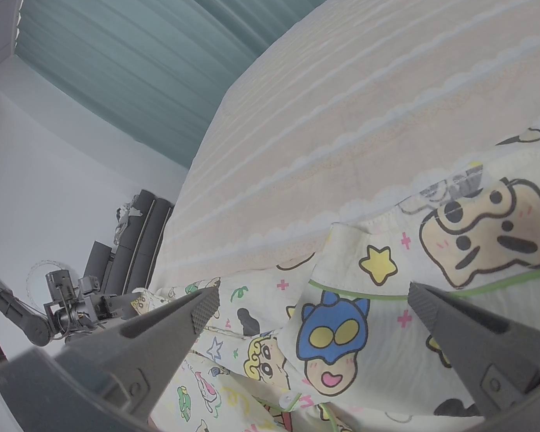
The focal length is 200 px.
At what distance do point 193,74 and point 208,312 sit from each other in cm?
179.2

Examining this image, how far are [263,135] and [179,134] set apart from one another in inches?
77.09

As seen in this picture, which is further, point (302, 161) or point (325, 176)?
point (302, 161)

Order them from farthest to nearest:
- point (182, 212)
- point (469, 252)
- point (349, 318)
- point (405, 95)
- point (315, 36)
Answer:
point (182, 212) → point (315, 36) → point (405, 95) → point (349, 318) → point (469, 252)

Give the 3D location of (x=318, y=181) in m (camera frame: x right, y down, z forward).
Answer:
(0.044, -0.032, 0.183)

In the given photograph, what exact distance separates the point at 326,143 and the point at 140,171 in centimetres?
230.8

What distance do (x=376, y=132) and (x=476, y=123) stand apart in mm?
81

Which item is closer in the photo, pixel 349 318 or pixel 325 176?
pixel 349 318

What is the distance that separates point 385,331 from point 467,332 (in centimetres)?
4.8

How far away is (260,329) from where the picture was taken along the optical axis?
0.15 m

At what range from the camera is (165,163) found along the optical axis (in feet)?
7.25

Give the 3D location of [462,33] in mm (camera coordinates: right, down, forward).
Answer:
(182, -177, 89)

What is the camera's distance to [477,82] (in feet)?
0.26

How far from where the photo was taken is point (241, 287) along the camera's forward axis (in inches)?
7.13

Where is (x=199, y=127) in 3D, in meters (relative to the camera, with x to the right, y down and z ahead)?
(-0.709, -0.829, 1.828)

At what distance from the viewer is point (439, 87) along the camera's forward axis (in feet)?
0.35

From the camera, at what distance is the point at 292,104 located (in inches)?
11.61

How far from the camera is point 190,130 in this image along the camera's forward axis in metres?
1.87

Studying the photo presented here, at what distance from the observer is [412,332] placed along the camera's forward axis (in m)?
0.07

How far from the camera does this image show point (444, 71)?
0.340 ft

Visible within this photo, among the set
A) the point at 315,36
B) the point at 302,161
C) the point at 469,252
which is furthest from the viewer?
the point at 315,36

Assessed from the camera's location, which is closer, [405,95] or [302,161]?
[405,95]

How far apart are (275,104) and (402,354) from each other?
404mm
